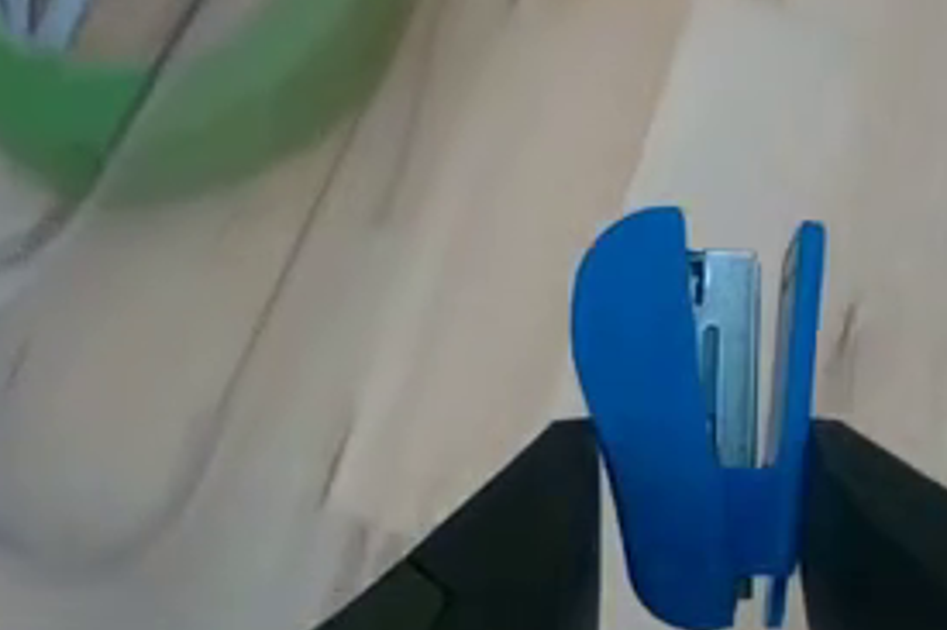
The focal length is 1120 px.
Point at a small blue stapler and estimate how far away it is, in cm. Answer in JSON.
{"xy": [697, 425], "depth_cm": 10.5}
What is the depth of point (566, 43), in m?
0.275
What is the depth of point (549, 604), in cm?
6.9
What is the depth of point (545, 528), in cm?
8.0
